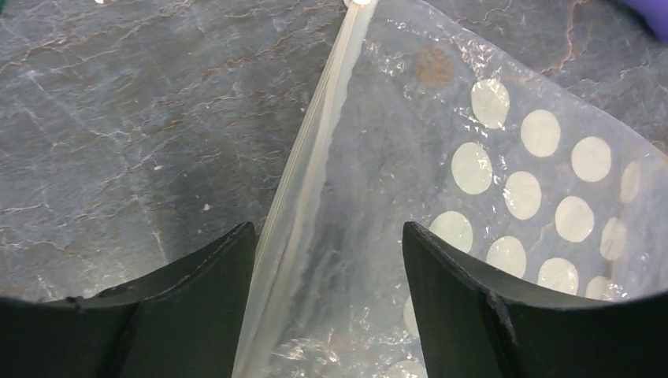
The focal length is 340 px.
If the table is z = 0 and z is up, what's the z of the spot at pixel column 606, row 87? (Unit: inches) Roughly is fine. 0 in
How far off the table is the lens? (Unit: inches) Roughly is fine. 6 in
